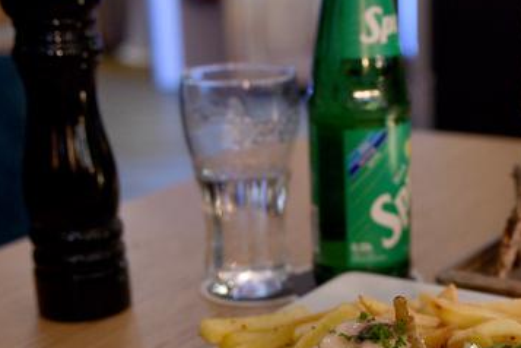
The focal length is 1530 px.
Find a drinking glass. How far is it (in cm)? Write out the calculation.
Position in the image: (241, 171)
Edges: (238, 66), (247, 300)
Apparent span = sqrt((247 - 238)^2 + (300 - 66)^2) = 234 px
Physical span: about 13.9 cm
Depth = focal length * physical span / apparent span = 1530 * 13.9 / 234 = 90.9 cm
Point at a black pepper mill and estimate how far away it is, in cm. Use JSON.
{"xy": [66, 136], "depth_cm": 83.5}
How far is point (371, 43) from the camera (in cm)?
89.7
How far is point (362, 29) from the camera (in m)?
0.896
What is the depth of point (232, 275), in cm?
92.2
